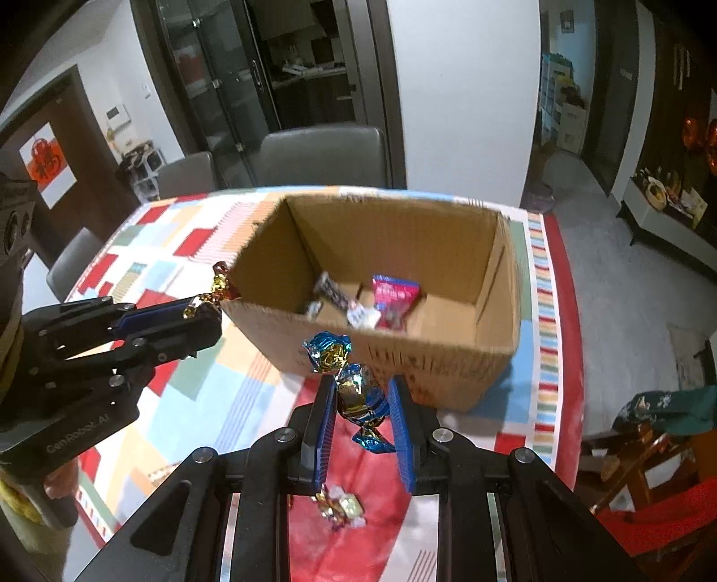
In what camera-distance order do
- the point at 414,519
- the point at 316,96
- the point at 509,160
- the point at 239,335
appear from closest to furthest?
the point at 414,519 → the point at 239,335 → the point at 509,160 → the point at 316,96

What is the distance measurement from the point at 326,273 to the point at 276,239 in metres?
0.102

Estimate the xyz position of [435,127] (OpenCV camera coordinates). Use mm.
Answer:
(329, -814, 1017)

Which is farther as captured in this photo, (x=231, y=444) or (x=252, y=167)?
(x=252, y=167)

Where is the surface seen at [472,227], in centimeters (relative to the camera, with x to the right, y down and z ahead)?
(10.7, -7.8, 24.6)

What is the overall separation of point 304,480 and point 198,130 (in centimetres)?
221.2

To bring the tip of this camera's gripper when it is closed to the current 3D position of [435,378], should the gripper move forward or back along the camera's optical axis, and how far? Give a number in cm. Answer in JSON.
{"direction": "forward", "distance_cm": 7.0}

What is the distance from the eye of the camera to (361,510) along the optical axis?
22.0 centimetres

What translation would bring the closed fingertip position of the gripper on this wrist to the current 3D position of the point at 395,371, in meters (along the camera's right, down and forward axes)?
(0.025, 0.012, 0.078)

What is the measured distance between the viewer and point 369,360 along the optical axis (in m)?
0.205

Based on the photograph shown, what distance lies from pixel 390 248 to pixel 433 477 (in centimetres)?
26.4

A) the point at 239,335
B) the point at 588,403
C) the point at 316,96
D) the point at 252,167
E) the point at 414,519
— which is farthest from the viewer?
the point at 316,96

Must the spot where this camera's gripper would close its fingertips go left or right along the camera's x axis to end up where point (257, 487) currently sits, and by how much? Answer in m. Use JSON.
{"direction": "left", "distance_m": 0.028}

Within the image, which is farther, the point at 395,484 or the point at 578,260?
the point at 578,260

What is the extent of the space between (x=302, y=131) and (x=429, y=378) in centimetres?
66.7

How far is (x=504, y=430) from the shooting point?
250 millimetres

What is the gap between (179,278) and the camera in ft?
1.581

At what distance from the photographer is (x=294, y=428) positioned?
88 mm

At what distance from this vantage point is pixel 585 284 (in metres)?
1.162

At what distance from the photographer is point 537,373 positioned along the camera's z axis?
0.912ft

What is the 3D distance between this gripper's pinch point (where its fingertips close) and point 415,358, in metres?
0.060

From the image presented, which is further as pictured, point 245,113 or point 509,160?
point 245,113

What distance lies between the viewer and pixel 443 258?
0.960 ft

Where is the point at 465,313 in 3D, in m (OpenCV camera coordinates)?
(0.130, 0.006, 0.332)

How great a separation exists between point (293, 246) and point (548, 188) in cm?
165.4

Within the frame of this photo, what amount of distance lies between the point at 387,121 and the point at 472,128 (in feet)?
1.314

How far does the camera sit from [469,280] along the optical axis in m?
0.306
